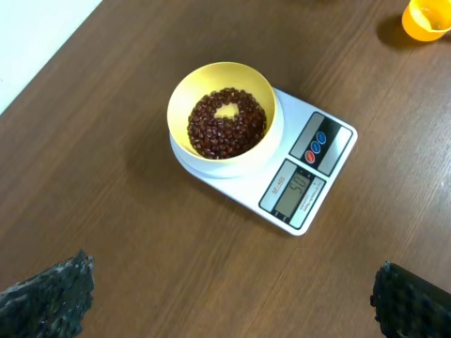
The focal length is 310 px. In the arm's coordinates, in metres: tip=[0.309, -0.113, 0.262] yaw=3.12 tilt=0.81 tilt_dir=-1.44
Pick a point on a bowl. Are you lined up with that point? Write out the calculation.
Bowl: at (220, 75)
Spot straight below the gripper: (273, 278)
Gap right in the image ≈ -0.053 m
Gap up in the image ≈ 0.226 m
Image right, in the arm's axes = (cos(yaw), sin(yaw)) = (cos(3.12), sin(3.12)) = (-1.000, 0.022)
Image up, in the arm's axes = (-sin(yaw), cos(yaw)) = (-0.022, -1.000)
Move = gap right × image right + gap up × image up = -0.053 × (-1.000, 0.022) + 0.226 × (-0.022, -1.000) = (0.048, -0.227) m
Target = tip + move = (0.309, -0.113) + (0.048, -0.227) = (0.357, -0.340) m
Length of the move = √(0.048² + (-0.227)²) = 0.232 m
Lined up (within 0.02 m)? 0.232 ≥ 0.02, so no
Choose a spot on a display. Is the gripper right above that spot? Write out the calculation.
Display: at (287, 206)
Spot straight below the gripper: (273, 278)
Gap right in the image ≈ 0.018 m
Gap up in the image ≈ 0.079 m
Image right, in the arm's axes = (cos(yaw), sin(yaw)) = (cos(3.12), sin(3.12)) = (-1.000, 0.022)
Image up, in the arm's axes = (-sin(yaw), cos(yaw)) = (-0.022, -1.000)
Move = gap right × image right + gap up × image up = 0.018 × (-1.000, 0.022) + 0.079 × (-0.022, -1.000) = (-0.020, -0.079) m
Target = tip + move = (0.309, -0.113) + (-0.020, -0.079) = (0.289, -0.192) m
Length of the move = √((-0.020)² + (-0.079)²) = 0.081 m
Lined up (within 0.02 m)? 0.081 ≥ 0.02, so no
